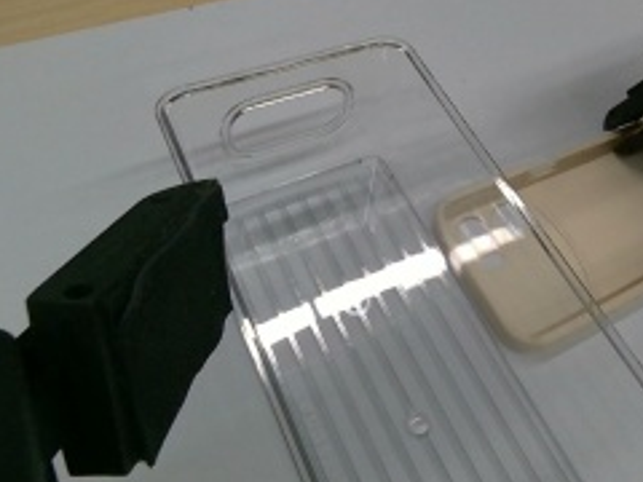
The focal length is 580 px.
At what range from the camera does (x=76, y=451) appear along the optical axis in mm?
79

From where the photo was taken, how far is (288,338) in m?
0.242

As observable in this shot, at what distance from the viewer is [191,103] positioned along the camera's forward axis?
0.214 metres

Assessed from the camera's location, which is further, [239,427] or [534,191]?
[534,191]

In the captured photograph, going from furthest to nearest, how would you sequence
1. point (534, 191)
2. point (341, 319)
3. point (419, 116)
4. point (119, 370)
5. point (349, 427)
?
point (419, 116) → point (534, 191) → point (341, 319) → point (349, 427) → point (119, 370)

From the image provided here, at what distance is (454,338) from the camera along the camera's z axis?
24.2 cm

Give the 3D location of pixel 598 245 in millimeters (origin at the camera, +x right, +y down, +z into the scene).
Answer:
(134, 2, 266)

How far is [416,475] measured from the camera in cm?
21.6

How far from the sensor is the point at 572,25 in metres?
0.346

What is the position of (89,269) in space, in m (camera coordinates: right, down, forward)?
(-0.028, 0.003, 0.078)

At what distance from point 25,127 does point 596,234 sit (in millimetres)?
280

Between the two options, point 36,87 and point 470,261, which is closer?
point 470,261

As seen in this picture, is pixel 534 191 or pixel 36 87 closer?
pixel 534 191

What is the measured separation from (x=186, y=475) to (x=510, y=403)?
0.124m

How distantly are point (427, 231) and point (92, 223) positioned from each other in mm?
148

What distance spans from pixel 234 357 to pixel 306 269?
48 mm

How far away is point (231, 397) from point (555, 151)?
201mm

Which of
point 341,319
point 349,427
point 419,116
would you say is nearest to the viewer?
point 349,427

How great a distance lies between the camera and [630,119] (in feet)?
0.930

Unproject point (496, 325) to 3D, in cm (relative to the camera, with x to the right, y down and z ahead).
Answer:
(7.6, 3.7, 24.5)

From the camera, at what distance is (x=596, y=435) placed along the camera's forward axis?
0.730 feet

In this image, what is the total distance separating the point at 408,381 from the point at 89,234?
150mm

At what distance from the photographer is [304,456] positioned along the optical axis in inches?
8.66
